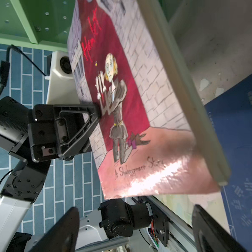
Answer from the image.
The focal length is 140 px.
Query: Need depth of the Hamlet book seen at 135,109 from the camera. [m] Roughly is fine. Return JSON.
Result: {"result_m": 0.10}
Query: What's the distance from my viewpoint to the spot at pixel 60,99, in m? Roughly is fine. Return JSON.
Result: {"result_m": 0.20}
Query: Which would the camera see as farther away: the spot at pixel 221,42 or the spot at pixel 124,32? Return JSON.
Result: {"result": "spot at pixel 221,42"}
Query: Camera-to-spot at pixel 63,119 range, in m? Roughly is fine. Return JSON.
Result: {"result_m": 0.18}
Query: The spot at pixel 169,147 — depth, in m? Roughly is fine. Return JSON.
Result: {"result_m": 0.08}
Query: the depth at the spot at pixel 109,34, in m? Roughly is fine. Return JSON.
Result: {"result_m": 0.12}
Query: Work out how far the spot at pixel 240,80 is from the camera's viewpoint. [m] Roughly is fine. Return JSON.
Result: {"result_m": 0.18}
Query: Tell me the distance between the Hamlet book seen at 135,109 and the spot at pixel 240,80. [m] Roughly is fine. Return JSON.
Result: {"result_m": 0.17}
